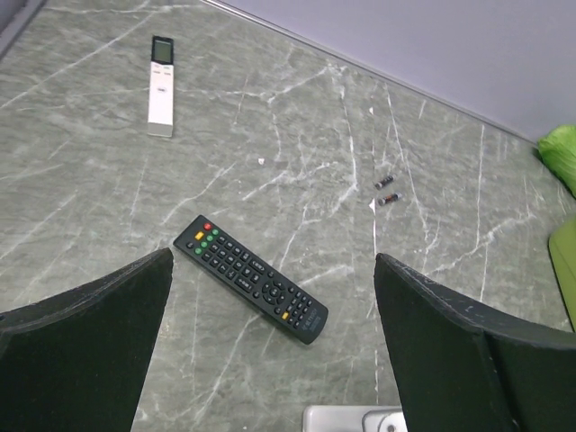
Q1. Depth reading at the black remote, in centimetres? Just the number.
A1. 38.7

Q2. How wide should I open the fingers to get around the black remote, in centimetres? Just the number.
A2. 4.5

